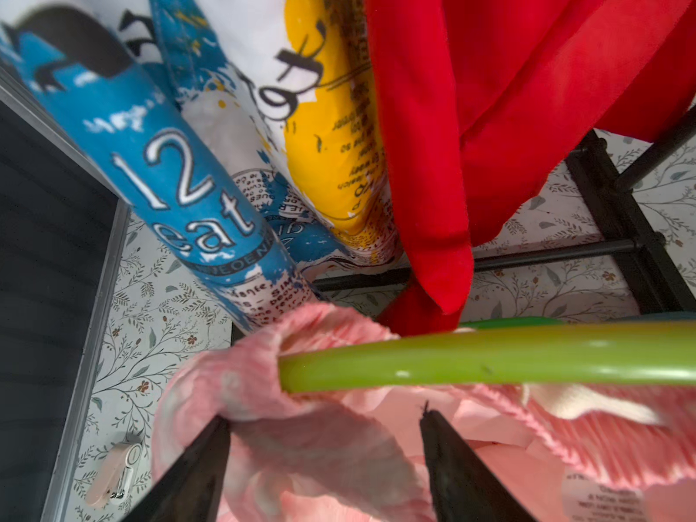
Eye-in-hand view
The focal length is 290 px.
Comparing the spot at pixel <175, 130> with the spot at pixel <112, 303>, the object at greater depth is the spot at pixel <112, 303>.
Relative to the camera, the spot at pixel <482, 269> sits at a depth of 43 centimetres.
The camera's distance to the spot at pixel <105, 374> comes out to 42 centimetres.
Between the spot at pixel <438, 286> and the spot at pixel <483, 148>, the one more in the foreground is the spot at pixel <483, 148>.
